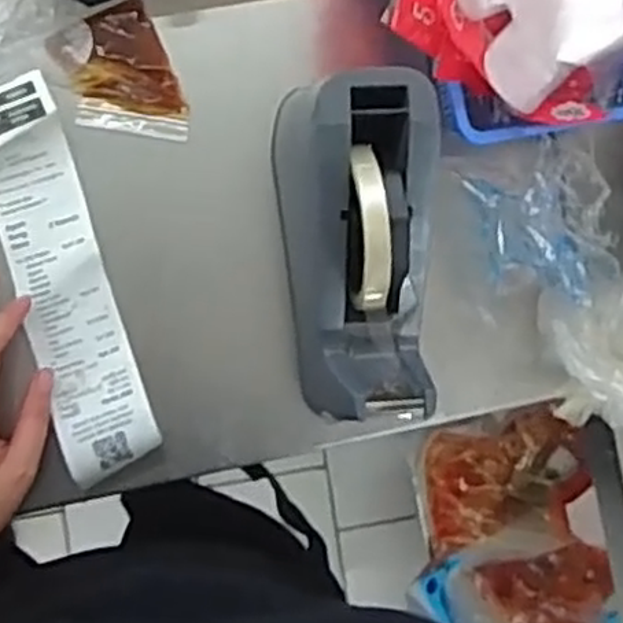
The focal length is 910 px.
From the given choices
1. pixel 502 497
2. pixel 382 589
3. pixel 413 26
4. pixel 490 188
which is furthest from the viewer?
pixel 382 589

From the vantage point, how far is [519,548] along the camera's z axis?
128.8 centimetres

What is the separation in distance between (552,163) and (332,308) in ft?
0.512

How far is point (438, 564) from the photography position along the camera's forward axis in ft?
4.190

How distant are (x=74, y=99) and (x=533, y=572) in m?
0.989

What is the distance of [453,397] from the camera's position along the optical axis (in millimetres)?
591

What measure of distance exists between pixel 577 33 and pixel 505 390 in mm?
225

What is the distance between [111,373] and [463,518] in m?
0.807

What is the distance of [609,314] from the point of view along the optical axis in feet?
1.892

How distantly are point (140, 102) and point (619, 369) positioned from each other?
329 millimetres

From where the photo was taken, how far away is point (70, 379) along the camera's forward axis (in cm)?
55.0

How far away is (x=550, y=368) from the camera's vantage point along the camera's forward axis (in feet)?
1.980

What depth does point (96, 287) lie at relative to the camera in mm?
554

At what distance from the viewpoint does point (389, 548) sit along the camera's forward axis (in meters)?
1.444

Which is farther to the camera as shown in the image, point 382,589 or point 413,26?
point 382,589

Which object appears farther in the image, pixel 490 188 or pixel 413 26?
pixel 490 188

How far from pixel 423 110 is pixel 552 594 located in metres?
0.966

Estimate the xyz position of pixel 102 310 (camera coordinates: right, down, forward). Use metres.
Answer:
(-0.130, -0.001, 0.557)

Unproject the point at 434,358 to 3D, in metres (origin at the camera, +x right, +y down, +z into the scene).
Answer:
(0.076, 0.028, 0.591)

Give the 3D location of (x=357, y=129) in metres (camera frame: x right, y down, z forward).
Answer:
(0.024, -0.098, 0.486)

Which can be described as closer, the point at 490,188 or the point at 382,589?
the point at 490,188

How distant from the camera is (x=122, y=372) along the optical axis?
1.820 ft

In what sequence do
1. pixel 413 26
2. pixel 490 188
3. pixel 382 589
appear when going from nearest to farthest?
pixel 413 26
pixel 490 188
pixel 382 589
